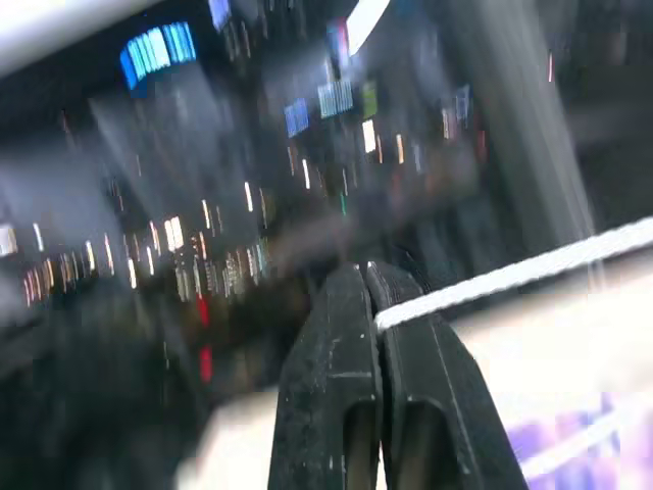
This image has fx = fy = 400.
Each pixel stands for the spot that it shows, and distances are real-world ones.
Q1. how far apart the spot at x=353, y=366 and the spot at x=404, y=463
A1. ~19 mm

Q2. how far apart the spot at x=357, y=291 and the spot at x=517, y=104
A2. ~893 mm

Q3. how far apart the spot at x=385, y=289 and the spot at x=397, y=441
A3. ~27 mm

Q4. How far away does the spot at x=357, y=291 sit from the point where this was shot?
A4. ~79 mm

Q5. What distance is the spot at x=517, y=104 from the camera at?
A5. ~823 mm

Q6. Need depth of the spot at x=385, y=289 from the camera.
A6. ~77 mm

